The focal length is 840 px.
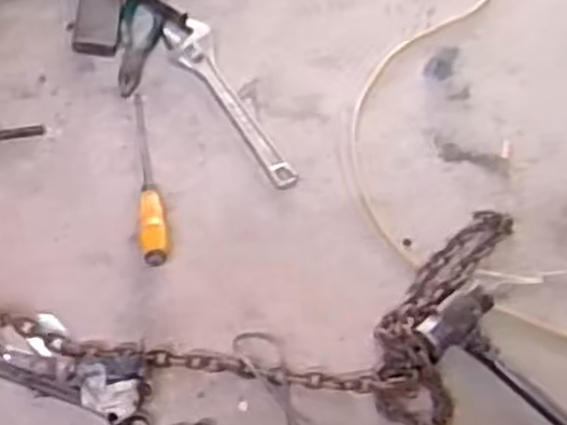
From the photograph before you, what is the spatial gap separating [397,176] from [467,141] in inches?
4.95

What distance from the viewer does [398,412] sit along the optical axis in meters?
0.865

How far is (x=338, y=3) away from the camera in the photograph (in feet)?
4.073

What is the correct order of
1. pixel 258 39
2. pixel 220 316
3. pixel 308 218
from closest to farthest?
pixel 220 316 < pixel 308 218 < pixel 258 39

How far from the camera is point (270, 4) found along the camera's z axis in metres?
1.206

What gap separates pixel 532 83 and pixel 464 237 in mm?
277

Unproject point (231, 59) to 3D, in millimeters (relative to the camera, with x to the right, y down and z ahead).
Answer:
(-70, -204, 1122)

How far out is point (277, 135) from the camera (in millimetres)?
1061

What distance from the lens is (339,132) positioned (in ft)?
3.538

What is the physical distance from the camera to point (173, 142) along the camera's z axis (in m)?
1.022

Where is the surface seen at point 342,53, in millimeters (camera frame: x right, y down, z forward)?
(79, -218, 1172)

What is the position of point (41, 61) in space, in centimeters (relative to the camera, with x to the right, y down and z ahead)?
(-31.2, -19.5, 105.9)

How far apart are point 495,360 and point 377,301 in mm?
137

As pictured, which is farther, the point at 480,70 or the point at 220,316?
the point at 480,70

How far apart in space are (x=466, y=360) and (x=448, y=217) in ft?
0.653

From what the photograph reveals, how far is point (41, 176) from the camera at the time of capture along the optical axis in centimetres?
95.8

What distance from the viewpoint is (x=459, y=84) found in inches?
47.75

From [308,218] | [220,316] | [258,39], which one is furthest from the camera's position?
[258,39]

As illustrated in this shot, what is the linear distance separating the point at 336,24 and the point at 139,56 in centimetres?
29.6

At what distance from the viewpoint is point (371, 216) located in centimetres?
102.8

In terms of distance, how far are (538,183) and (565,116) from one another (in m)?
0.106

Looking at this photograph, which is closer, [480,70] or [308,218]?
[308,218]

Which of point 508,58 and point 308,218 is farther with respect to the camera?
point 508,58
